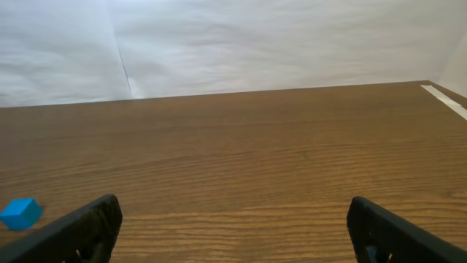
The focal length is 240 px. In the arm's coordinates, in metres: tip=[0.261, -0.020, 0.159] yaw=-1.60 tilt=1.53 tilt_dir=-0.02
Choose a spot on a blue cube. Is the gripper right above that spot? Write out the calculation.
Blue cube: at (20, 212)
Spot straight below the gripper: below the image
Gap right in the image ≈ -0.270 m
Gap up in the image ≈ 0.126 m
Image right, in the arm's axes = (cos(yaw), sin(yaw)) = (cos(-1.60), sin(-1.60)) = (-0.029, -1.000)
Image up, in the arm's axes = (-sin(yaw), cos(yaw)) = (1.000, -0.029)
Move = gap right · image right + gap up · image up = -0.270 · (-0.029, -1.000) + 0.126 · (1.000, -0.029) = (0.134, 0.266) m
Goal = tip + move = (0.261, -0.020) + (0.134, 0.266) = (0.395, 0.246) m
Length of the move = √(0.134² + 0.266²) = 0.298 m
Lined up (within 0.02 m)? 0.298 ≥ 0.02, so no
